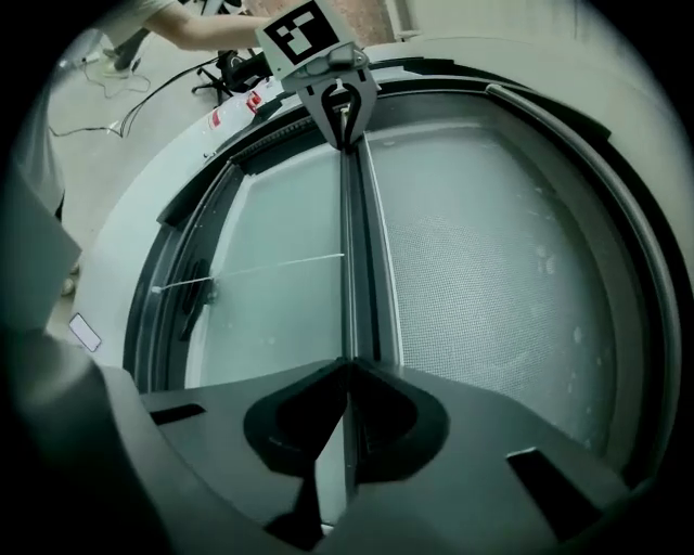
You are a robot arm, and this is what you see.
> How far from the camera would you say pixel [319, 240] is?
A) 12.1 centimetres B) 24.5 centimetres C) 3.0 centimetres D) 6.0 centimetres
B) 24.5 centimetres
> If I'm looking through this camera, how far away is pixel [445, 245]?
A) 7.9 centimetres B) 12.0 centimetres C) 18.3 centimetres D) 27.9 centimetres
C) 18.3 centimetres
> Which sits in front relative to the camera, pixel [282, 137] or pixel [288, 255]?
A) pixel [288, 255] B) pixel [282, 137]
A) pixel [288, 255]
> Tell me how far into the scene pixel [246, 270] sits, measured from the camera.
A) 27.3 centimetres B) 15.1 centimetres
A) 27.3 centimetres
